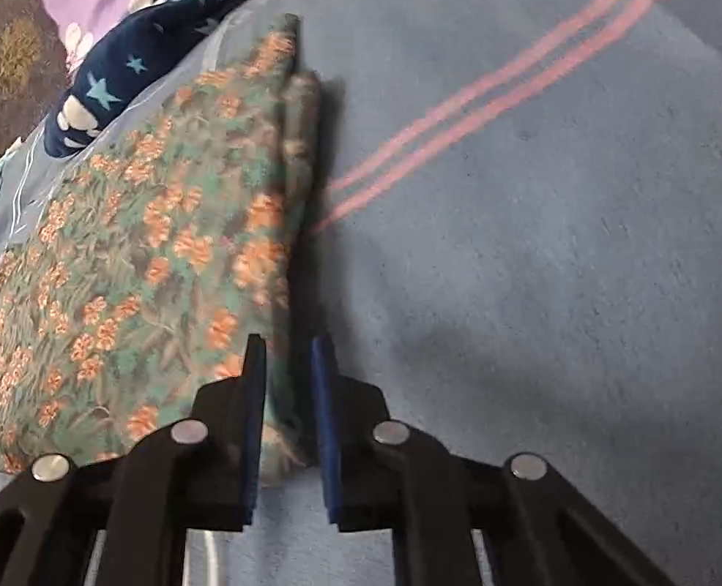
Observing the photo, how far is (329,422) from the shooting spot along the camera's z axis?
8.9cm

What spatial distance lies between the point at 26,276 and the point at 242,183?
307 millimetres

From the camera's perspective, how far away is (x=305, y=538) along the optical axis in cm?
13.1

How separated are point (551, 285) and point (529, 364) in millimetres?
24

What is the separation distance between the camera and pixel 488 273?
0.458 ft

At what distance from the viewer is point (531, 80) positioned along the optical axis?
0.492 ft

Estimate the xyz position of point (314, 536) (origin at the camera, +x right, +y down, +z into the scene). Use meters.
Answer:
(-0.012, 0.079, 0.131)

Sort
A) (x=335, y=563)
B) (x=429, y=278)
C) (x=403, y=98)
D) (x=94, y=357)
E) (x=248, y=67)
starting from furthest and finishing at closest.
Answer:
(x=248, y=67)
(x=94, y=357)
(x=403, y=98)
(x=429, y=278)
(x=335, y=563)

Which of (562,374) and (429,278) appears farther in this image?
(429,278)

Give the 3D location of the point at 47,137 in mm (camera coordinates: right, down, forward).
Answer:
(-484, -233, 549)

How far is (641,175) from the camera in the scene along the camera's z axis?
0.383ft

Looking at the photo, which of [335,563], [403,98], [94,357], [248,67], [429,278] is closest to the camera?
[335,563]

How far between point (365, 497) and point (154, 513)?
1.38 inches

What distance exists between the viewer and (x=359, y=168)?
0.186 m

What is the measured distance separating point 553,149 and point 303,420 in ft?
0.403

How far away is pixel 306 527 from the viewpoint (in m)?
0.133

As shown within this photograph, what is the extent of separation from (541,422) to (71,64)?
52.57 inches

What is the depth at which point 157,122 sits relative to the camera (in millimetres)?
322

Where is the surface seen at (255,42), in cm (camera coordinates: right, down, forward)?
(-7.4, -18.4, 29.0)

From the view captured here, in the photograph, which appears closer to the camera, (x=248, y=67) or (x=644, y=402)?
(x=644, y=402)

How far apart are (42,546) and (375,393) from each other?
0.073 m

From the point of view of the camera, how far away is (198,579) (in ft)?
0.454

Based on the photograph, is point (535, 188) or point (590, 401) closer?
point (590, 401)
